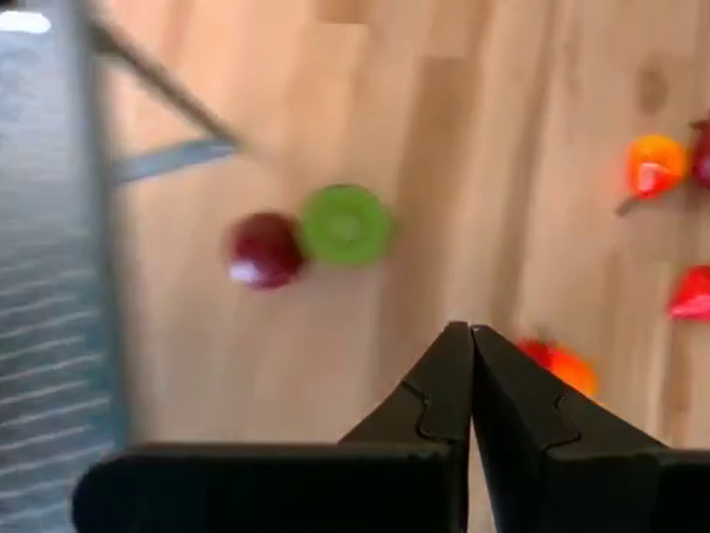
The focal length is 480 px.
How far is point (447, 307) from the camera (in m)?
0.294
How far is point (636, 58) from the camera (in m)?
0.306
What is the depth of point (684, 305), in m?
0.262
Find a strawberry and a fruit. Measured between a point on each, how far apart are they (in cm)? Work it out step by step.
Strawberry: pixel (707, 301), depth ≈ 25.2 cm
Fruit: pixel (266, 258), depth ≈ 27.0 cm
Offset across the image ≈ 24.0 cm
Depth offset = 27.0 − 25.2 = 1.8 cm
Total distance = √(offset across the image² + depth offset²) = √(24.0² + 1.8²) = 24.1 cm
